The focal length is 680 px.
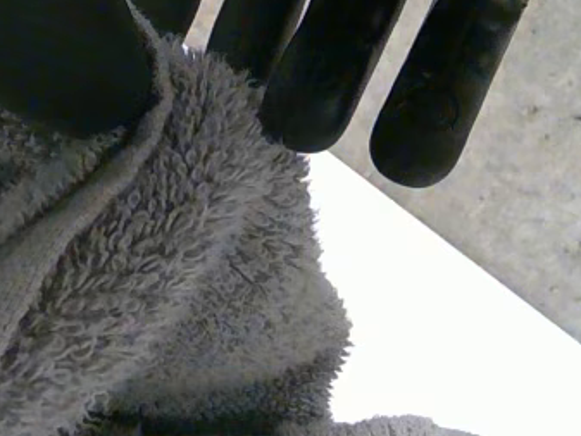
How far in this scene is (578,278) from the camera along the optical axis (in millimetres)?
663

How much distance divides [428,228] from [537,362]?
0.580ft

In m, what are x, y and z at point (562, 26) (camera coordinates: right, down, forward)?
(0.245, -0.174, 0.633)

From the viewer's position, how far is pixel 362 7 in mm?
130

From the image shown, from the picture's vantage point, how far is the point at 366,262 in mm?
563

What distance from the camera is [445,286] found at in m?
0.611

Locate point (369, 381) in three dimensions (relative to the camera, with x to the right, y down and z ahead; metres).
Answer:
(0.047, 0.099, 0.429)

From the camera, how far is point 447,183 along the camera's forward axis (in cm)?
70.4

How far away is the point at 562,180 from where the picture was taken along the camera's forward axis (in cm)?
65.5

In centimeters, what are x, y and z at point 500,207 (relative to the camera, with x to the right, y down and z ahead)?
(20.1, -1.1, 68.4)

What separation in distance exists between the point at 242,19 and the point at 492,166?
57.3 centimetres

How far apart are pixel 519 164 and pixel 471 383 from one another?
256 millimetres

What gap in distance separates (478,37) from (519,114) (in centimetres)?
57.3

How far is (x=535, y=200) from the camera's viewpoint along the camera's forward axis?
66.9 cm

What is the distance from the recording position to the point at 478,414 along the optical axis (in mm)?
470

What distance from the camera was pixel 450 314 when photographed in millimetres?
571
